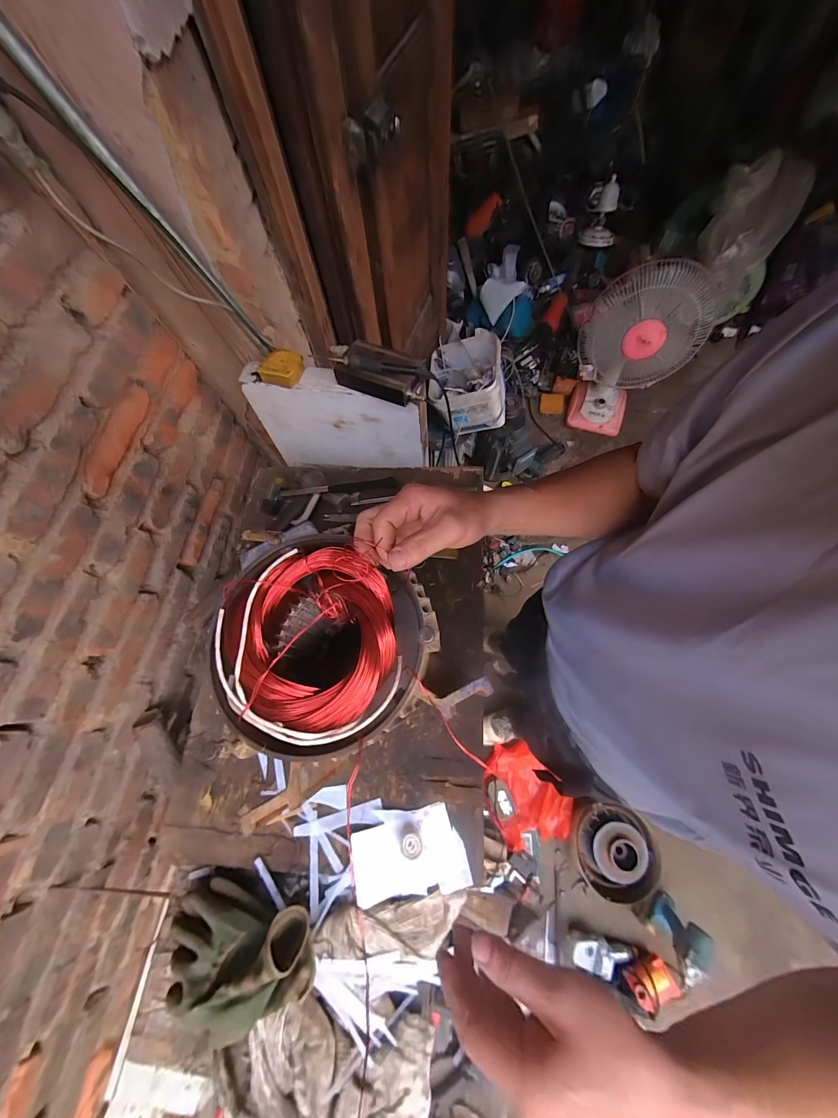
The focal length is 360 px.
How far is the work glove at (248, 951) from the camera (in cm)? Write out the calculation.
Edges: (221, 874), (221, 1049)
Real size ≈ 21.7 cm
Size in the image = 1049 - 874 = 175 px
Depth = focal length * real size / size in the image = 360 * 21.7 / 175 = 44.6 cm
